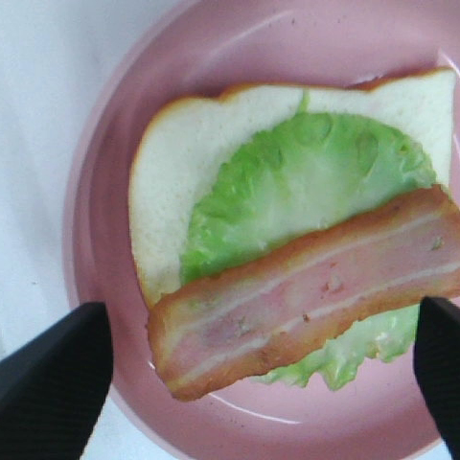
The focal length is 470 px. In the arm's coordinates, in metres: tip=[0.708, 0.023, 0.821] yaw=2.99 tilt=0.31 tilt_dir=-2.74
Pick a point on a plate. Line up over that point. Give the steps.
Plate: pixel (208, 47)
Going straight down, the gripper lands at: (219, 265)
Error right in the image: about 0.000 m
Error up in the image: about 0.078 m
Image right, in the arm's axes = (cos(yaw), sin(yaw)) = (cos(2.99), sin(2.99)) = (-0.989, 0.151)
Image up, in the arm's axes = (-sin(yaw), cos(yaw)) = (-0.151, -0.989)
Move = error right * image right + error up * image up = 0.000 * (-0.989, 0.151) + 0.078 * (-0.151, -0.989) = (-0.012, -0.077) m
Target = tip + move = (0.708, 0.023) + (-0.012, -0.077) = (0.696, -0.054) m
Length of the move = sqrt((-0.012)^2 + (-0.077)^2) = 0.078 m
Lined up before moving (within 0.02 m)? 0.078 >= 0.02, so no
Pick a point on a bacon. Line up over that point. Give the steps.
Bacon: pixel (240, 323)
Going straight down, the gripper lands at: (219, 265)
Error right in the image: about 0.007 m
Error up in the image: about -0.021 m
Image right, in the arm's axes = (cos(yaw), sin(yaw)) = (cos(2.99), sin(2.99)) = (-0.989, 0.151)
Image up, in the arm's axes = (-sin(yaw), cos(yaw)) = (-0.151, -0.989)
Move = error right * image right + error up * image up = 0.007 * (-0.989, 0.151) + (-0.021) * (-0.151, -0.989) = (-0.004, 0.022) m
Target = tip + move = (0.708, 0.023) + (-0.004, 0.022) = (0.704, 0.045) m
Length of the move = sqrt((-0.004)^2 + 0.022^2) = 0.022 m
Lined up before moving (within 0.02 m)? 0.022 >= 0.02, so no
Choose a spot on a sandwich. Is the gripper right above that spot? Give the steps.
Sandwich: pixel (297, 220)
Going straight down, the gripper lands at: (219, 265)
Error right in the image: about 0.031 m
Error up in the image: about 0.015 m
Image right, in the arm's axes = (cos(yaw), sin(yaw)) = (cos(2.99), sin(2.99)) = (-0.989, 0.151)
Image up, in the arm's axes = (-sin(yaw), cos(yaw)) = (-0.151, -0.989)
Move = error right * image right + error up * image up = 0.031 * (-0.989, 0.151) + 0.015 * (-0.151, -0.989) = (-0.033, -0.010) m
Target = tip + move = (0.708, 0.023) + (-0.033, -0.010) = (0.675, 0.013) m
Length of the move = sqrt((-0.033)^2 + (-0.010)^2) = 0.034 m
Lined up (within 0.02 m)? 0.034 >= 0.02, so no
